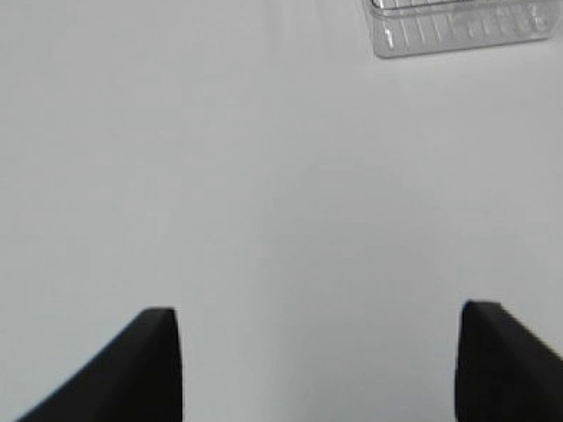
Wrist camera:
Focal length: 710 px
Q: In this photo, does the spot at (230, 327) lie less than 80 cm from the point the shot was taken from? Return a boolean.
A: True
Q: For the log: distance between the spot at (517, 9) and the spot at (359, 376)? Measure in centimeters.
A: Approximately 25.0 cm.
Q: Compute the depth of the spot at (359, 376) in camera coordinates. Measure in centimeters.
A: The camera is 36.5 cm from the spot at (359, 376).
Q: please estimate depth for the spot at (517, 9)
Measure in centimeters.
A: 43.8 cm.
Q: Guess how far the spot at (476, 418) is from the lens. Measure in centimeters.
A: Its depth is about 11.1 cm.
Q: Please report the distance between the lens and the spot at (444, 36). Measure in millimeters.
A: The depth is 451 mm.
